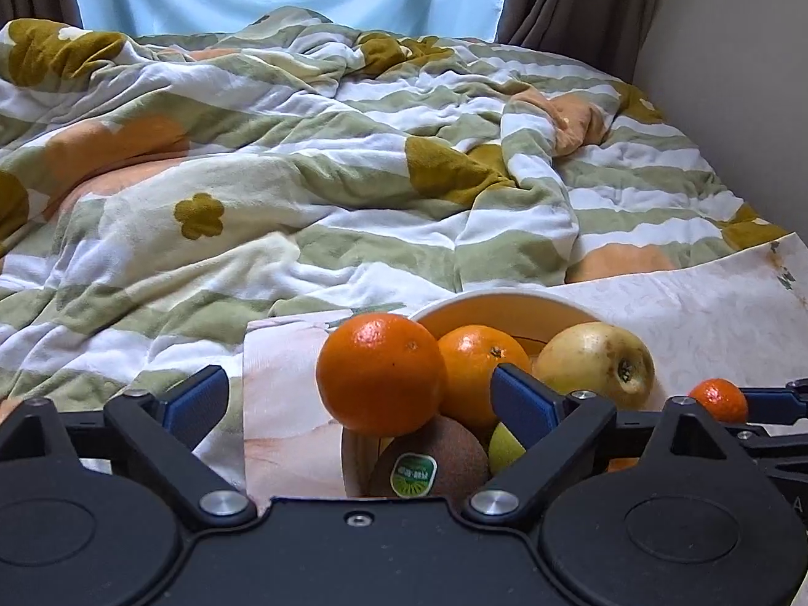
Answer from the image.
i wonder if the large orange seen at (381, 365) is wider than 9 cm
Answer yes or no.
No.
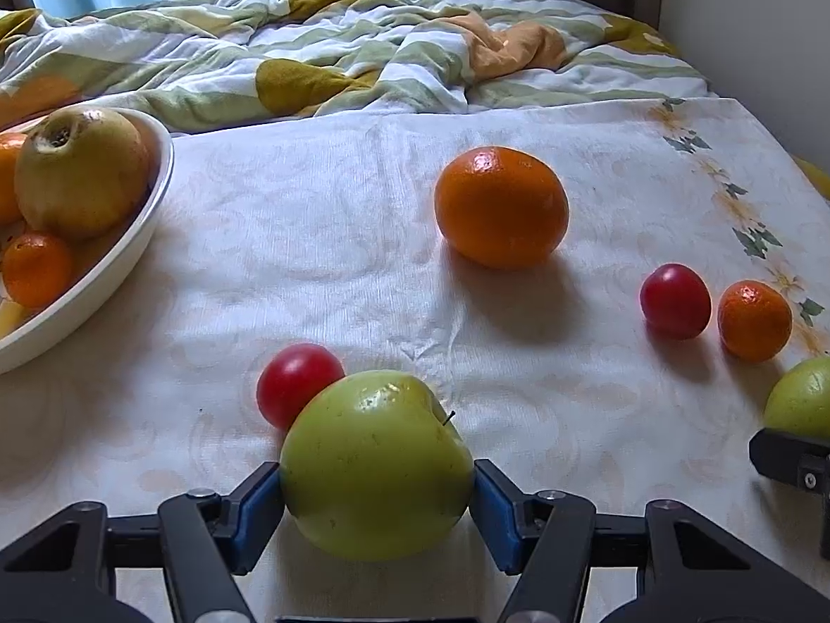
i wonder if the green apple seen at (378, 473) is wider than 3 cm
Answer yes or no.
Yes.
